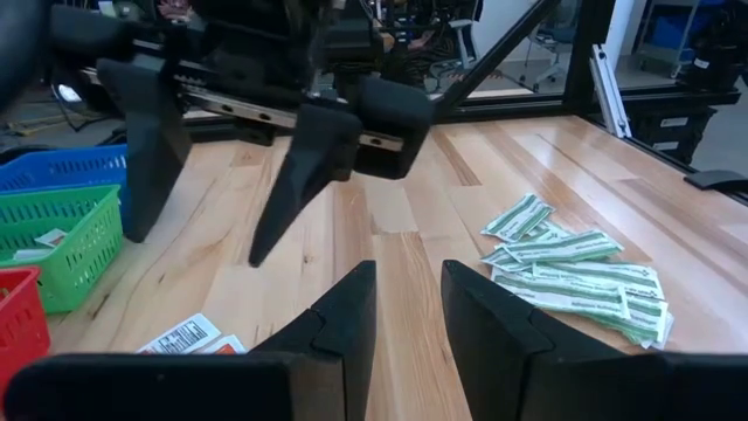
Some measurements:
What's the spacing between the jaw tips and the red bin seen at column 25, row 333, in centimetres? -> 25.0
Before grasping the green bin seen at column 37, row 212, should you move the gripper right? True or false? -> false
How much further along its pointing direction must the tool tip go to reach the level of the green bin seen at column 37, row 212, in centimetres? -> 21.6
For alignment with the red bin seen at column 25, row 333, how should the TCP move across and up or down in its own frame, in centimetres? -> left by 21.8, then down by 8.7
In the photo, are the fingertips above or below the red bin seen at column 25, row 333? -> above
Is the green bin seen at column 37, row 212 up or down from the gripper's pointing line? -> down
